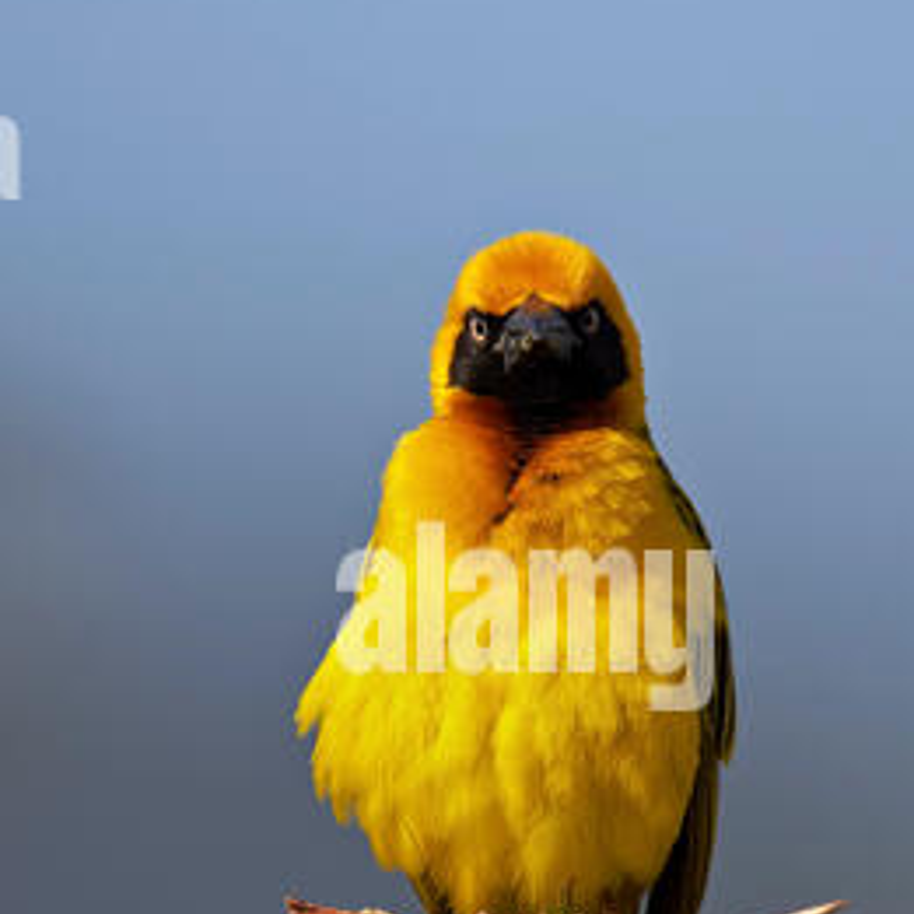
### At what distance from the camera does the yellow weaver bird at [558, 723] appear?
42.0 centimetres.

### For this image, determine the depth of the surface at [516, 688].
42.1 centimetres.

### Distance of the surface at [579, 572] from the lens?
42.3 centimetres.

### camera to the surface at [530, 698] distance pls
42.0 centimetres.

